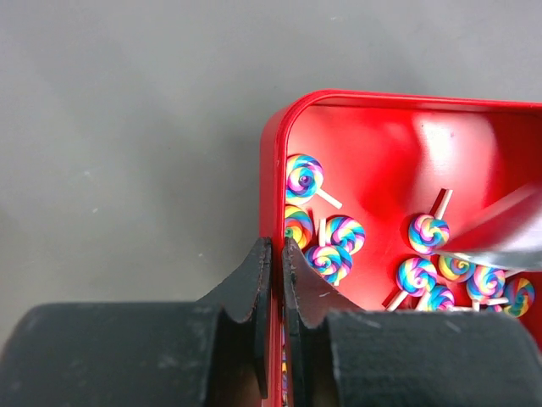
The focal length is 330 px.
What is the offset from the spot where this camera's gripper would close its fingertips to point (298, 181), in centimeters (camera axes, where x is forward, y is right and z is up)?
(2.6, 1.1, 3.1)

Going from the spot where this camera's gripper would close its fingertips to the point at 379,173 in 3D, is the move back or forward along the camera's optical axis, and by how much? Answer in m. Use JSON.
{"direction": "forward", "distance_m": 0.041}

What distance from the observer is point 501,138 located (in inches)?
7.92

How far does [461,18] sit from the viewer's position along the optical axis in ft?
0.95

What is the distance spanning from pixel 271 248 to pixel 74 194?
15.1 cm

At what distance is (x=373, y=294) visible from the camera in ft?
0.66

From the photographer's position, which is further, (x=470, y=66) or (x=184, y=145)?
(x=470, y=66)

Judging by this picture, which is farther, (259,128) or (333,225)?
(259,128)

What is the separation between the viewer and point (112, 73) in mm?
219

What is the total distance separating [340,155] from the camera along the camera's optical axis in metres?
0.18

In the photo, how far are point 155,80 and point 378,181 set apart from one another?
0.16 m

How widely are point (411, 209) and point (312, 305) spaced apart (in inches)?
5.64

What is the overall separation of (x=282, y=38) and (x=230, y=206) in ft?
0.44

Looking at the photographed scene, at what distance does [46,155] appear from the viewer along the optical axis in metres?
0.21

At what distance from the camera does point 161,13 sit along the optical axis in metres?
0.23

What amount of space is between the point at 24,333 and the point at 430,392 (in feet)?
0.13

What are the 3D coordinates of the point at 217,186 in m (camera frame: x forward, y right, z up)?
(0.232, -0.041, 0.012)

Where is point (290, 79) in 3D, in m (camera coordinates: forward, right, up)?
(0.249, 0.011, 0.094)

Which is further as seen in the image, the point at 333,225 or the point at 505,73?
the point at 505,73

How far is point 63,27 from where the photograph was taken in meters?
0.21

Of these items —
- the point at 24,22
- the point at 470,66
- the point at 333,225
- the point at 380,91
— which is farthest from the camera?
the point at 470,66

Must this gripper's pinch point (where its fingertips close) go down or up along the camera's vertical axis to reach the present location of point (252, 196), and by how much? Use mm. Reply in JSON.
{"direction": "up", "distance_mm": 25}

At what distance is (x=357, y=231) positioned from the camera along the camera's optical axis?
0.19 m

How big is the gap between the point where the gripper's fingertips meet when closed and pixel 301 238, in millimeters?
32

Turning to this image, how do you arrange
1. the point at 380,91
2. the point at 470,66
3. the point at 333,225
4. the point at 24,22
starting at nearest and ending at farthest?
the point at 333,225
the point at 24,22
the point at 380,91
the point at 470,66

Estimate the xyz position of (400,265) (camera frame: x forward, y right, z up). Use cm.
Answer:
(20.0, 7.6, -3.7)

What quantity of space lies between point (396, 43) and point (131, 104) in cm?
21.5
